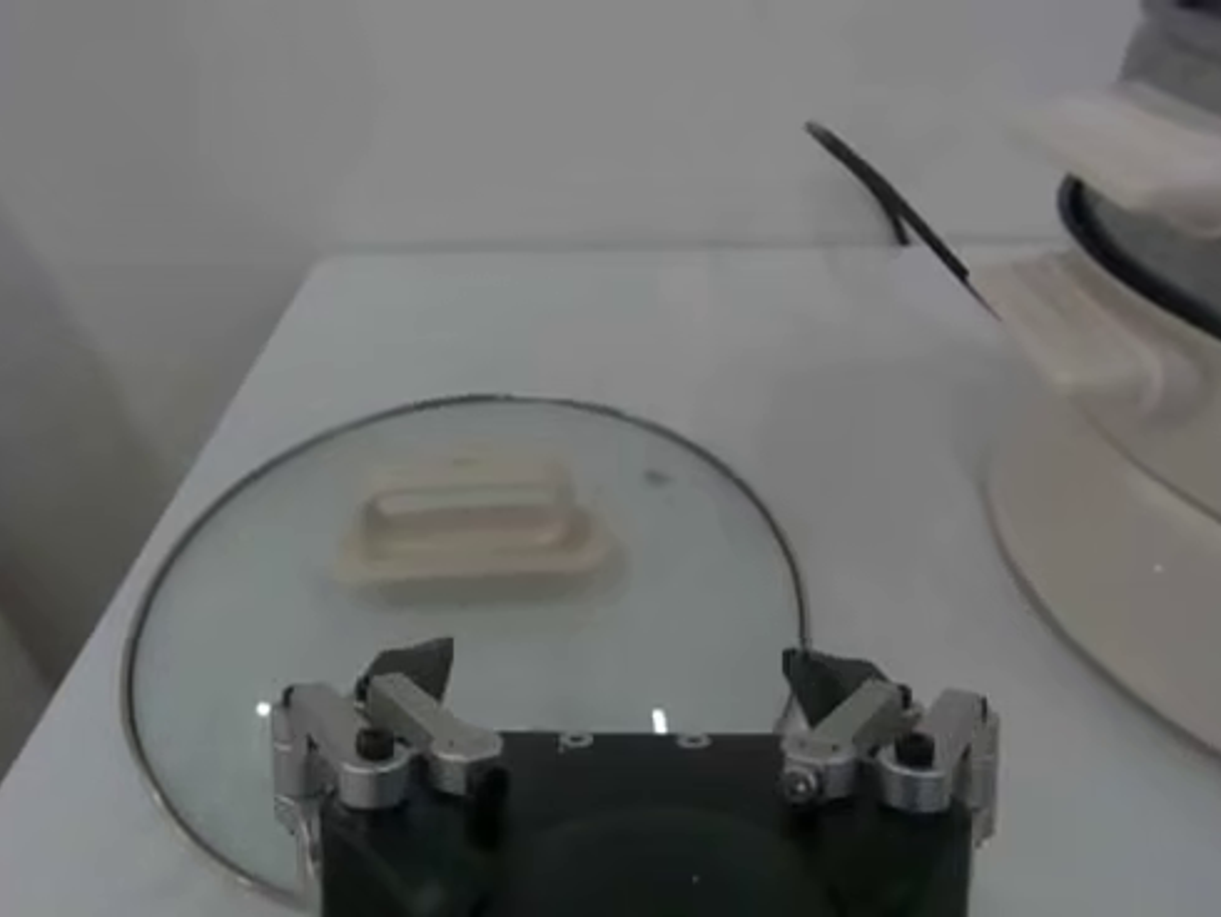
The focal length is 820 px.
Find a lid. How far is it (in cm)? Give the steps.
Pixel: (636, 644)
Edge pixels: (127, 727), (760, 506)
Span in pixels = √((760 − 127)² + (727 − 506)²) = 670 px
Real span ≈ 28.4 cm
Depth = focal length × real span ÷ span in pixels = 820 × 28.4 ÷ 670 = 34.8 cm
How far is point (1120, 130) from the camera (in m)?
0.249
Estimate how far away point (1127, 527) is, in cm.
30.0
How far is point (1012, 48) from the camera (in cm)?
53.6
